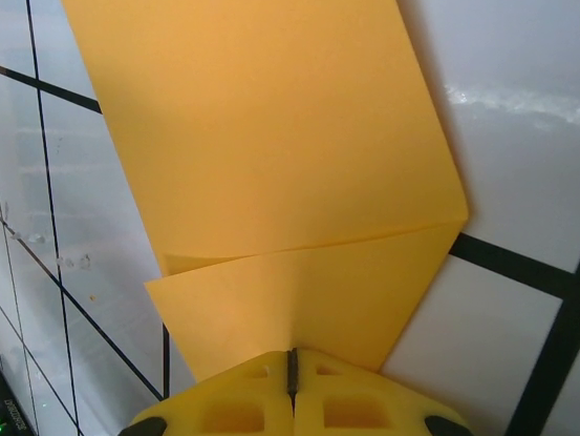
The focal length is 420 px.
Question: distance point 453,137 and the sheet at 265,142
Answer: About 1.5 in.

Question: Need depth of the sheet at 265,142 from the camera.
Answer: About 3.4 in.

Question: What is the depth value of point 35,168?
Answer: About 7.9 in.

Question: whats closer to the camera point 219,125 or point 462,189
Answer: Point 462,189.

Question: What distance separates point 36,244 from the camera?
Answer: About 9.0 in.

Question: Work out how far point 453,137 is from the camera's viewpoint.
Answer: About 2.4 in.

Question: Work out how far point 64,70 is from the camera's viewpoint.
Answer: About 6.0 in.

